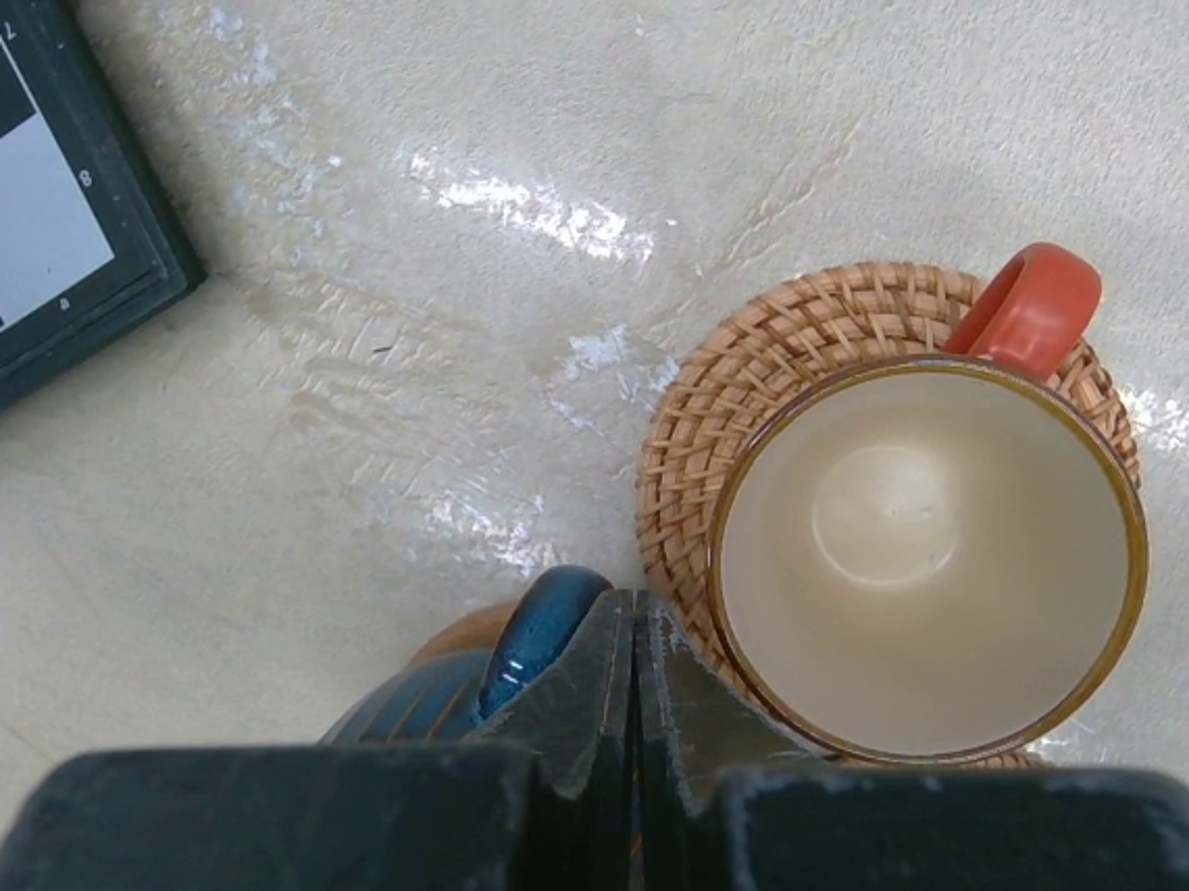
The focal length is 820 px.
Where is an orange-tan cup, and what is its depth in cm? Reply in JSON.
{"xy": [929, 552], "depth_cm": 17.1}
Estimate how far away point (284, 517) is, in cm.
21.3
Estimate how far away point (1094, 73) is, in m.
0.16
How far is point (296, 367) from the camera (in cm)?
20.5
